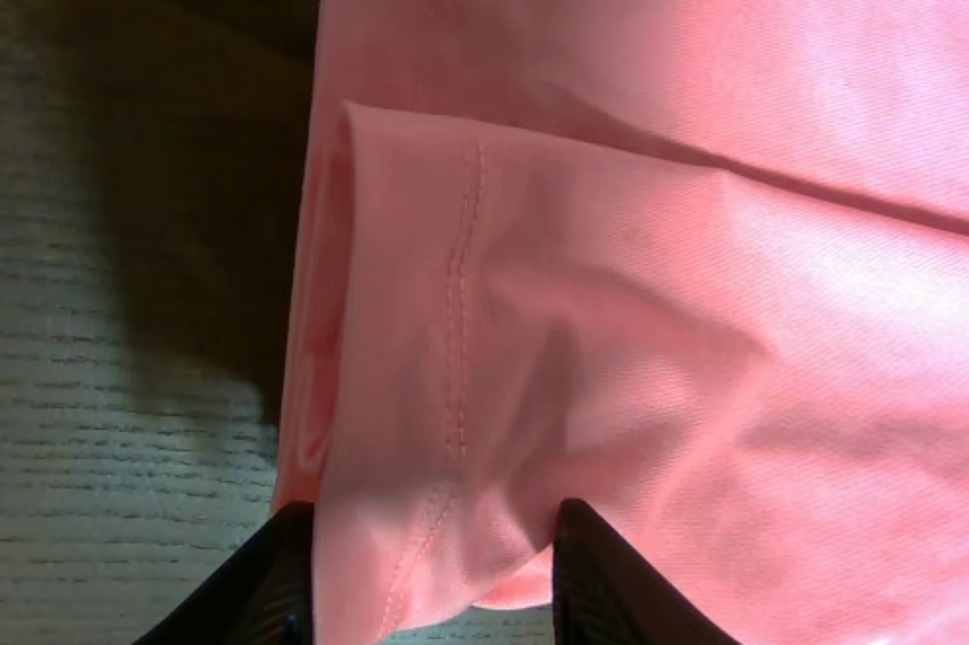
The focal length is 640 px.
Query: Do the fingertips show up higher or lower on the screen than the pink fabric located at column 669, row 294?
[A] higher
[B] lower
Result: [B]
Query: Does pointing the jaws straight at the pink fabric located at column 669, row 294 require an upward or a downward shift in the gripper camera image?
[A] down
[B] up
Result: [B]
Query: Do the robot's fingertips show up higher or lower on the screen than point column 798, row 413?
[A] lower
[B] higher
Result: [A]
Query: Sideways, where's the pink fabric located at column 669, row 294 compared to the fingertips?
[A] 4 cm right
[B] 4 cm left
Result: [A]
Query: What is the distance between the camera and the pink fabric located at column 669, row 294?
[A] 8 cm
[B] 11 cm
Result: [B]
